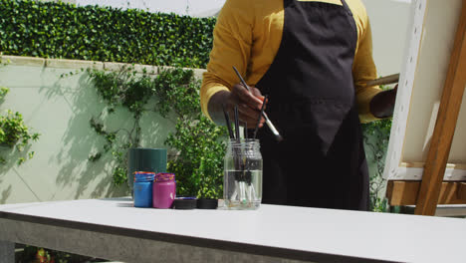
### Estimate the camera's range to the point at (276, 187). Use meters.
Roughly 1.996 m from the viewpoint.

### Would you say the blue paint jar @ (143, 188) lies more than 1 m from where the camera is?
yep

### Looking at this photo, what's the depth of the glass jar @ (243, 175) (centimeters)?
168.8 cm, roughly.

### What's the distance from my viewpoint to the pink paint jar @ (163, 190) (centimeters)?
It's about 173.8 cm away.

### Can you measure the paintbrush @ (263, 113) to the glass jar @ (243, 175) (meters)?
The distance is about 0.159 m.

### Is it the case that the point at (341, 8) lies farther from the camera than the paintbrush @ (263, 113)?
yep

